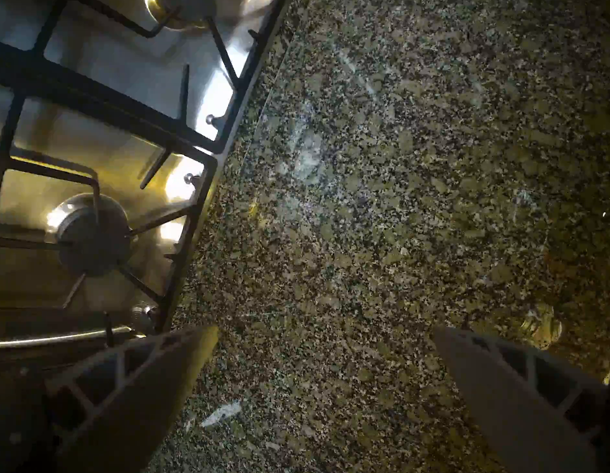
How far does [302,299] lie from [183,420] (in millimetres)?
324

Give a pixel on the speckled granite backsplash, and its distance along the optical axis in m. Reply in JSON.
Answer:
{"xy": [432, 152], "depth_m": 0.336}

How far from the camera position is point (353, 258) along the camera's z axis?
0.374m

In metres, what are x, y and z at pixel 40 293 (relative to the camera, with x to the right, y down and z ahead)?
(-0.296, 0.062, 0.320)

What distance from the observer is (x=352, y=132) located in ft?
1.292

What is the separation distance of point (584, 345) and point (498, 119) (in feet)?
0.777

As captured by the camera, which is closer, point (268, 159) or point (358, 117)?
point (358, 117)

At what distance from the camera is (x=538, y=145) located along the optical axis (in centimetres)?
27.8

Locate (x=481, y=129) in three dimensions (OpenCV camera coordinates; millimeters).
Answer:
(185, -114, 310)

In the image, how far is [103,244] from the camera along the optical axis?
35.5 cm

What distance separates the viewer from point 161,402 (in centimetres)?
8.2

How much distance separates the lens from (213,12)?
0.347 m

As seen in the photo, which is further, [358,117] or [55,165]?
[358,117]

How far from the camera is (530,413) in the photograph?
2.29 inches

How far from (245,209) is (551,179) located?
15.28 inches

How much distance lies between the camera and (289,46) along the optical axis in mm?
468

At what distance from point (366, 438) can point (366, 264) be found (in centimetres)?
20.1

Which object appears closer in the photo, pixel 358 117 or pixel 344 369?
pixel 344 369
